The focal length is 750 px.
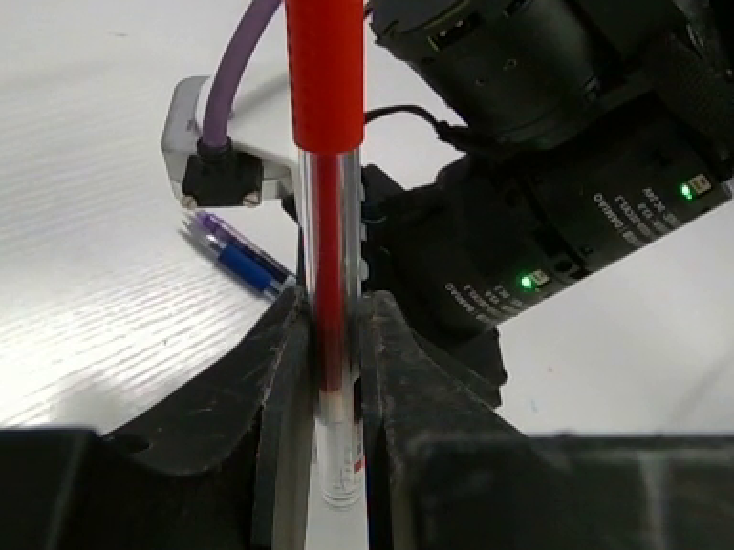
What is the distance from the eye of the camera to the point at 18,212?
0.346 m

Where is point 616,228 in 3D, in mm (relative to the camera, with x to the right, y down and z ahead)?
(77, -15, 231)

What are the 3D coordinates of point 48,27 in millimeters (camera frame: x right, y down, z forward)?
(-179, -139, 410)

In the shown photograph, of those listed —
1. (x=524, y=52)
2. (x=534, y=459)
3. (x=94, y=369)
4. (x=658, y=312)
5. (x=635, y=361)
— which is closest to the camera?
(x=534, y=459)

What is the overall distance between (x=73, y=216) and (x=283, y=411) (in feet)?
0.974

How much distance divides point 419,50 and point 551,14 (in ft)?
0.114

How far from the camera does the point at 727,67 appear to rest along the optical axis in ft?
0.674

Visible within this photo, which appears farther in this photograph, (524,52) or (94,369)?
(94,369)

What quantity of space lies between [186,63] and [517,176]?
0.278 m

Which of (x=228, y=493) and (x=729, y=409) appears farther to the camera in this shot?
(x=729, y=409)

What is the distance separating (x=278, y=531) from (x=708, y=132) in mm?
162

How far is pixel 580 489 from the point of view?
0.110 feet

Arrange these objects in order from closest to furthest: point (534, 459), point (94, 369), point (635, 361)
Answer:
point (534, 459) → point (94, 369) → point (635, 361)

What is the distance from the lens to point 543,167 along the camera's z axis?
229mm

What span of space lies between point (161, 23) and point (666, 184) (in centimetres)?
34.1

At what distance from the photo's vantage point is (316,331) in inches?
5.00

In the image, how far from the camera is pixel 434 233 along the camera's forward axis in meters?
0.252

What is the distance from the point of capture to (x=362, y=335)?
0.376ft

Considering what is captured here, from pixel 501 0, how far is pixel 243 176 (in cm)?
9.4

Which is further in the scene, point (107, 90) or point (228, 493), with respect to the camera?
point (107, 90)

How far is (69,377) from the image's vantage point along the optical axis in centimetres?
32.0

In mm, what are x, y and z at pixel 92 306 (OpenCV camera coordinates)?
(-124, 14, 340)

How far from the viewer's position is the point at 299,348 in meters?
0.115
